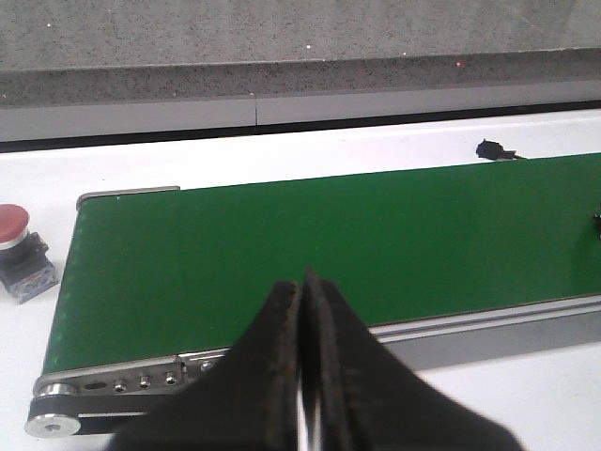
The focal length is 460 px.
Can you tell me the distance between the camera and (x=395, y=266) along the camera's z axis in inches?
13.13

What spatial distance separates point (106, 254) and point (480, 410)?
0.29 metres

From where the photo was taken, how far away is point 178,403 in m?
0.06

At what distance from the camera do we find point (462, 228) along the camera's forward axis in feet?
1.19

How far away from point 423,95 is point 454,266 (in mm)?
302

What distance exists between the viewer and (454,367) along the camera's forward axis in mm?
350

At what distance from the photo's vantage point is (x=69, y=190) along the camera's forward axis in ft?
1.56

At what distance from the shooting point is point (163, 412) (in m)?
0.06

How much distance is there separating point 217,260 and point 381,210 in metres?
0.14

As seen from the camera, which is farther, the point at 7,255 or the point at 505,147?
the point at 505,147

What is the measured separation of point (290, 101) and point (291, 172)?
0.09 meters

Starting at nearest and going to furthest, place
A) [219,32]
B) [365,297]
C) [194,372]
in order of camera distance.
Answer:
[194,372]
[365,297]
[219,32]

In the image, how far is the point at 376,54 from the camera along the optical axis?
20.53 inches

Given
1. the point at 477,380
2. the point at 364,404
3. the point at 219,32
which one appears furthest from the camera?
the point at 219,32

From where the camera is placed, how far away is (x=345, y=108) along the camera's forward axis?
0.57 m

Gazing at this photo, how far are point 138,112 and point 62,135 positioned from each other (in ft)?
0.30

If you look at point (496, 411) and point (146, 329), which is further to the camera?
point (496, 411)

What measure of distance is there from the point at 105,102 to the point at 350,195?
296 mm

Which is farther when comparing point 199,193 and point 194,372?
point 199,193

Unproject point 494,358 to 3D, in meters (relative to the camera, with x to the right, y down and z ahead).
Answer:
(0.148, 0.118, 0.356)

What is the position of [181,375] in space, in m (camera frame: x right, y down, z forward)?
(-0.072, 0.102, 0.277)

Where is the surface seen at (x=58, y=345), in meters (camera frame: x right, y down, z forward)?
(-0.145, 0.084, 0.277)

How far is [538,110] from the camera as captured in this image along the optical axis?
2.061 feet
